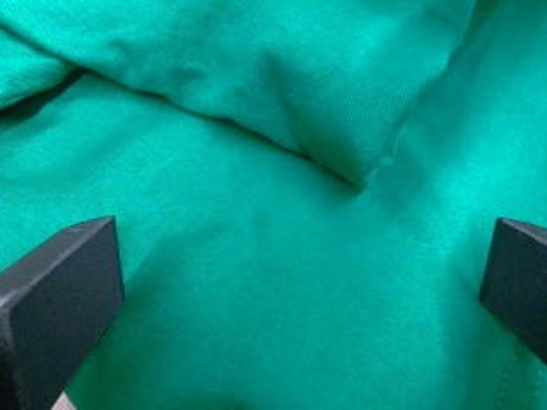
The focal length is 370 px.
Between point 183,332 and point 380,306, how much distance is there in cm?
4.6

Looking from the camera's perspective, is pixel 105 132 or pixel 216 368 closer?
pixel 216 368

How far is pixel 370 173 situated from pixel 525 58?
81mm

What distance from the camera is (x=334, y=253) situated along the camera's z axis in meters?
0.100

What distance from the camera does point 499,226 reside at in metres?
0.078

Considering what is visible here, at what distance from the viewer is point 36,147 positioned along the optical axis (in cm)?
11.3

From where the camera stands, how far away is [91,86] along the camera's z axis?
0.406ft

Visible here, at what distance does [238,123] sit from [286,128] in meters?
0.018

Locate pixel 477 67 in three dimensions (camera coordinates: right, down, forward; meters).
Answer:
(0.071, -0.048, 0.129)

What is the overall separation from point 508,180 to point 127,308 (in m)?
0.111

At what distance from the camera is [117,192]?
0.107 m

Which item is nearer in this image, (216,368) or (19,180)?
(216,368)

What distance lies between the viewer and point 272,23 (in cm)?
9.7

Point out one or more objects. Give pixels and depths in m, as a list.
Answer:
- green cloth [265,212]: 0.105 m

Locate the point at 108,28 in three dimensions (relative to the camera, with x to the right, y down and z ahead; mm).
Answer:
(-52, -56, 116)

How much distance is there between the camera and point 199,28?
10.7 cm

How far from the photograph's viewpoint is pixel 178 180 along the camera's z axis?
0.358 ft
